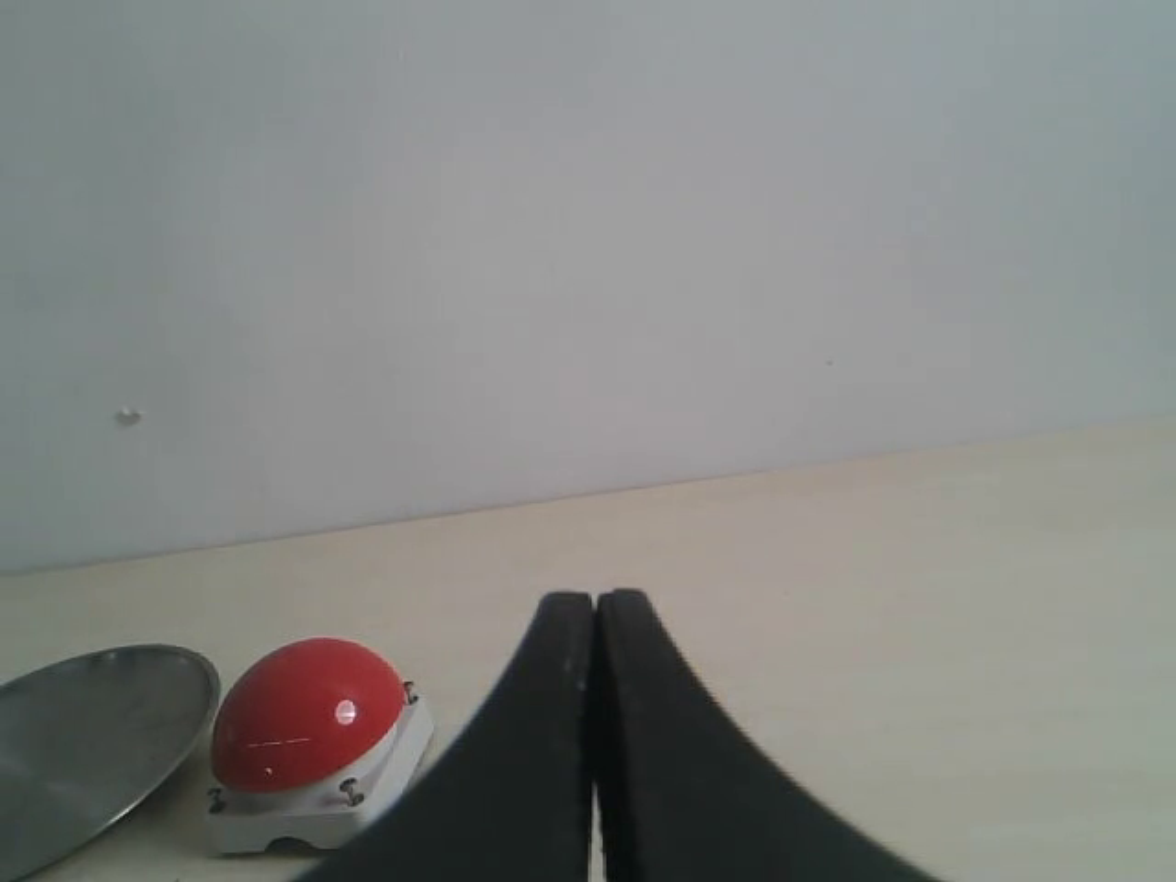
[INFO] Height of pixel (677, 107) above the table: 27.0 cm
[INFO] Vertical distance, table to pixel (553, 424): 6.3 cm
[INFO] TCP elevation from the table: 22.5 cm
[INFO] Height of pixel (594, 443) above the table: 4.2 cm
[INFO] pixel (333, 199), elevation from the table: 25.4 cm
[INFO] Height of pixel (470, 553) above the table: 0.0 cm
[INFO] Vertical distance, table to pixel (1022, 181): 18.4 cm
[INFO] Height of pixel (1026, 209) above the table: 16.5 cm
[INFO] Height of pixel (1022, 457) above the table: 0.0 cm
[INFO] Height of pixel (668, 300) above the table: 14.4 cm
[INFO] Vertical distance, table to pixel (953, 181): 19.2 cm
